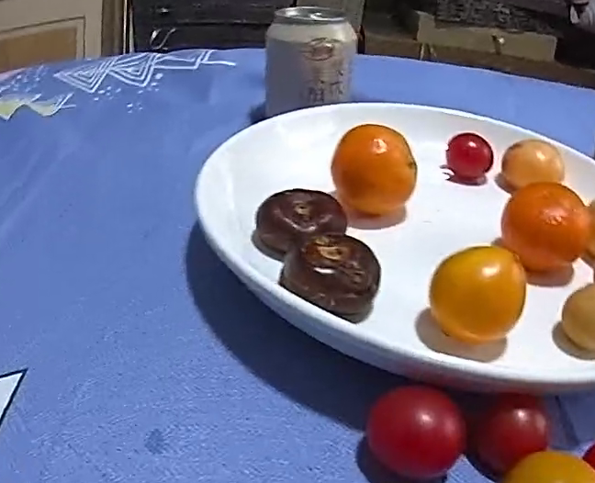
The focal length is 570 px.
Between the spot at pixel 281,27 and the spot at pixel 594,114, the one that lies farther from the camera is the spot at pixel 594,114.
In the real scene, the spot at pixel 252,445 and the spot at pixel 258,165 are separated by 0.17 meters, point to point.
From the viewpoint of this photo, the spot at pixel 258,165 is 0.31 meters away.
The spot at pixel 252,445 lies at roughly 0.18 meters from the camera.
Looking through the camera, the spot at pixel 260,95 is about 0.47 meters away.
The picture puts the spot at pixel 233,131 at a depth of 0.41 meters.
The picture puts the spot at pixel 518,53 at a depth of 1.27 meters.
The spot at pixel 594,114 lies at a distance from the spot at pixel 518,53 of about 0.86 meters.
